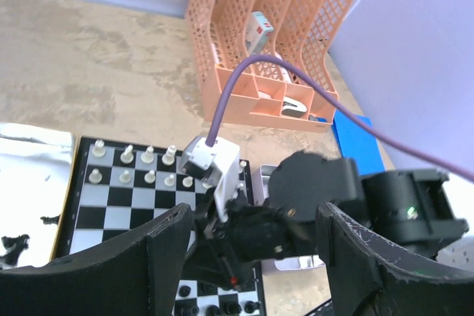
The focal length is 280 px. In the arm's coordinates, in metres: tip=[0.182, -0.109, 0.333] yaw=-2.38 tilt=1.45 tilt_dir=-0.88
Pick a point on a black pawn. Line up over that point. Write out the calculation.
Black pawn: pixel (185, 289)
Spot straight below the gripper: (146, 294)
Error right in the image ~ 0.046 m
Error up in the image ~ 0.008 m
Image right, in the arm's axes = (cos(yaw), sin(yaw)) = (cos(-2.38), sin(-2.38)) = (-0.724, -0.690)
Image up, in the arm's axes = (-sin(yaw), cos(yaw)) = (0.690, -0.724)
Move = error right * image right + error up * image up = 0.046 * (-0.724, -0.690) + 0.008 * (0.690, -0.724) = (-0.028, -0.038) m
Goal = tip + move = (0.182, -0.109) + (-0.028, -0.038) = (0.154, -0.147) m
Length of the move = sqrt((-0.028)**2 + (-0.038)**2) = 0.047 m
Lined up before moving (within 0.02 m)? 0.047 >= 0.02, so no
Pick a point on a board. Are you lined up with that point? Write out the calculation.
Board: pixel (111, 205)
Spot straight below the gripper: (146, 294)
Error right in the image ~ -0.075 m
Error up in the image ~ 0.106 m
Image right, in the arm's axes = (cos(yaw), sin(yaw)) = (cos(-2.38), sin(-2.38)) = (-0.724, -0.690)
Image up, in the arm's axes = (-sin(yaw), cos(yaw)) = (0.690, -0.724)
Move = error right * image right + error up * image up = -0.075 * (-0.724, -0.690) + 0.106 * (0.690, -0.724) = (0.127, -0.025) m
Goal = tip + move = (0.182, -0.109) + (0.127, -0.025) = (0.309, -0.134) m
Length of the move = sqrt(0.127**2 + (-0.025)**2) = 0.129 m
Lined up (within 0.02 m)? 0.129 >= 0.02, so no
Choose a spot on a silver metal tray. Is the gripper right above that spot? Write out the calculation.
Silver metal tray: pixel (32, 151)
Spot straight below the gripper: (146, 294)
Error right in the image ~ -0.191 m
Error up in the image ~ 0.166 m
Image right, in the arm's axes = (cos(yaw), sin(yaw)) = (cos(-2.38), sin(-2.38)) = (-0.724, -0.690)
Image up, in the arm's axes = (-sin(yaw), cos(yaw)) = (0.690, -0.724)
Move = error right * image right + error up * image up = -0.191 * (-0.724, -0.690) + 0.166 * (0.690, -0.724) = (0.253, 0.012) m
Goal = tip + move = (0.182, -0.109) + (0.253, 0.012) = (0.435, -0.097) m
Length of the move = sqrt(0.253**2 + 0.012**2) = 0.253 m
Lined up (within 0.02 m)? 0.253 >= 0.02, so no
